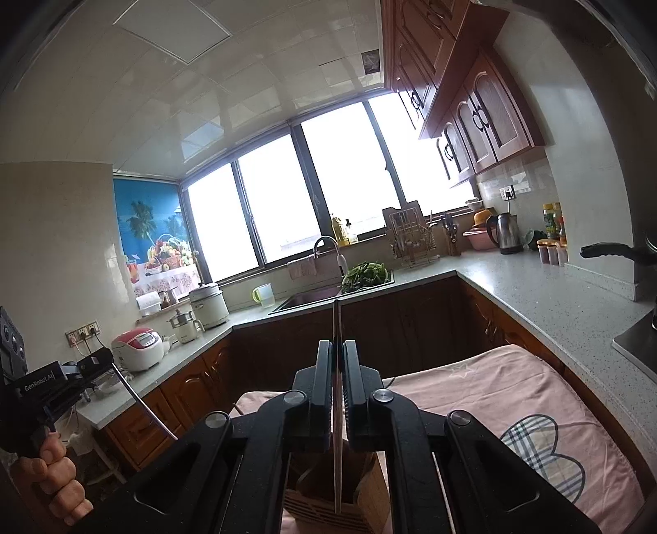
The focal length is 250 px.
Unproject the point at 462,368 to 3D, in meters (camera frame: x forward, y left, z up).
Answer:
(0.529, -0.310, -0.208)

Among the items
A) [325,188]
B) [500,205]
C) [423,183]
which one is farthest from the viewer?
[325,188]

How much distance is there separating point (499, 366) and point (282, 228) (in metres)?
2.03

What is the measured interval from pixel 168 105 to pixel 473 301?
205.5 centimetres

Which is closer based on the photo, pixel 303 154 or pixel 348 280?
pixel 348 280

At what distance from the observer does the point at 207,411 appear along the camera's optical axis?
1138 millimetres

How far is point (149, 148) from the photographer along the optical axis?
4.493 feet

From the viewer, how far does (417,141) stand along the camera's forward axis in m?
1.80

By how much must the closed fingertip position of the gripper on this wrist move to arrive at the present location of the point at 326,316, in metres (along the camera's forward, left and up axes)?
(1.296, 0.044, -0.162)

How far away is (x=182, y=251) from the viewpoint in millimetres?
2142

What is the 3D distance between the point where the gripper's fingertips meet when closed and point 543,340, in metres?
0.57

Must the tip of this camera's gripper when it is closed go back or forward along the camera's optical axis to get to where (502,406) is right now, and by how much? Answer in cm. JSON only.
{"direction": "forward", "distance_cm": 22.3}

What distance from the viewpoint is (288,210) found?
2.15 m

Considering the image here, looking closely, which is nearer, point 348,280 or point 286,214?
point 348,280

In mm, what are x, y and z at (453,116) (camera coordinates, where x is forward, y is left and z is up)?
(1081, -670, 925)

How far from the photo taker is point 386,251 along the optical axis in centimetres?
181.0

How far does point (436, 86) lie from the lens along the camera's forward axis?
0.85 meters

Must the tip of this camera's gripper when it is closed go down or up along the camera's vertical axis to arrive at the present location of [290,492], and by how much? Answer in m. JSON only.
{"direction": "down", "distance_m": 0.217}

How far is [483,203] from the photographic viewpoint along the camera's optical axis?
1.73 m

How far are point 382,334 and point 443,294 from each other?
16.03 inches

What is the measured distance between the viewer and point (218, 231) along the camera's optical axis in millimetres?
2313

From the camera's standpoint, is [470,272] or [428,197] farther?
[428,197]

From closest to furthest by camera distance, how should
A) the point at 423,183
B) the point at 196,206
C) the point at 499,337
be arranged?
the point at 499,337 → the point at 423,183 → the point at 196,206

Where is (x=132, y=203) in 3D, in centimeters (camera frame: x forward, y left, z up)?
(155.6, 170.4, 65.8)

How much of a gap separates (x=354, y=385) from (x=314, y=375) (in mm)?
17

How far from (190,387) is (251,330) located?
0.56m

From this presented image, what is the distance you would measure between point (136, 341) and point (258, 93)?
174.3 centimetres
